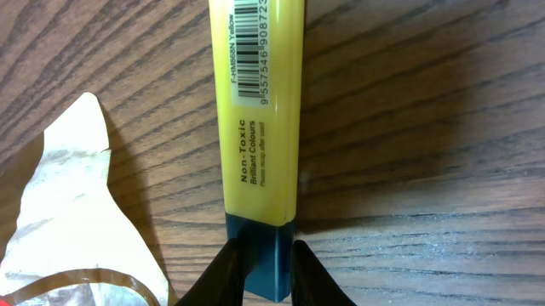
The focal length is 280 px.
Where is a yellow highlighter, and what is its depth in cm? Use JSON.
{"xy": [256, 25], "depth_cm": 6.8}
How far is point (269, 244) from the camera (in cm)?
8.8
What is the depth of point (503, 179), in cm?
7.7
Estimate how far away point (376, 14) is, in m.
0.073
